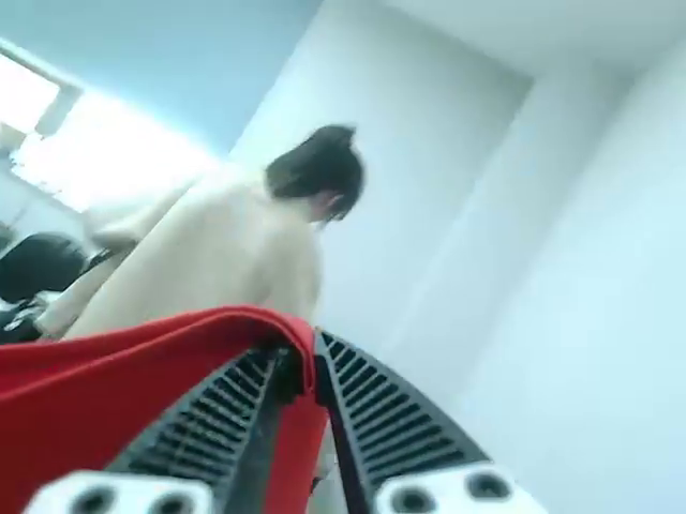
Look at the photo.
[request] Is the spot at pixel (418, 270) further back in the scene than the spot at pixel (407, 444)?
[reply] yes
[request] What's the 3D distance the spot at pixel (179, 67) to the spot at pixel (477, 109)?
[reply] 5.6 ft or so.
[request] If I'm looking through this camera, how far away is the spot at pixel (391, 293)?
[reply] Roughly 8.3 ft.
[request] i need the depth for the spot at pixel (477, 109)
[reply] Looks like 8.9 ft.
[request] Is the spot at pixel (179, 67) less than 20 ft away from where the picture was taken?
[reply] yes
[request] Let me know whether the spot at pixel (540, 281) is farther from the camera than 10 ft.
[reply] no
